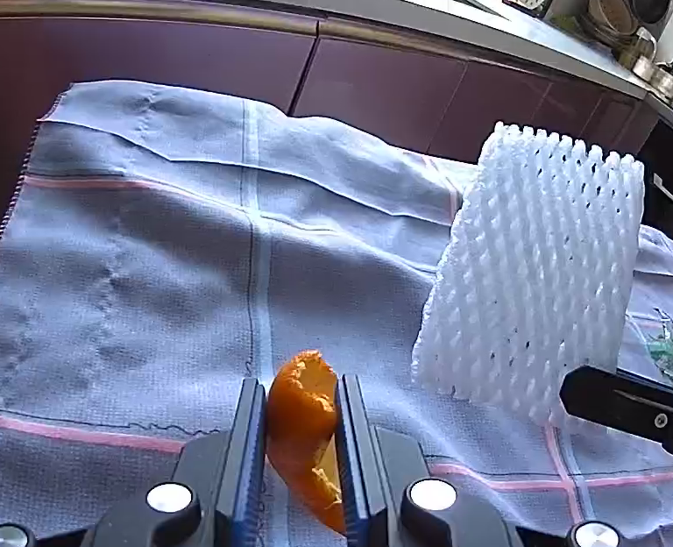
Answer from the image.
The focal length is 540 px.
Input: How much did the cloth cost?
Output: Can't tell from the photo.
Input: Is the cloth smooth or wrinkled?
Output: The cloth is wrinkled, with visible creases and folds.
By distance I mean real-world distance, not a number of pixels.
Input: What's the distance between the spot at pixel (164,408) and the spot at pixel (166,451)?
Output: I'd say 0.02 m.
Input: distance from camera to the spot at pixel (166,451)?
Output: I'd estimate 0.18 m.
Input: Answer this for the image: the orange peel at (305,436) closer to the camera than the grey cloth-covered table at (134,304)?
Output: Yes
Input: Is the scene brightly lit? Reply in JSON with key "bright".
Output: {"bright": true}
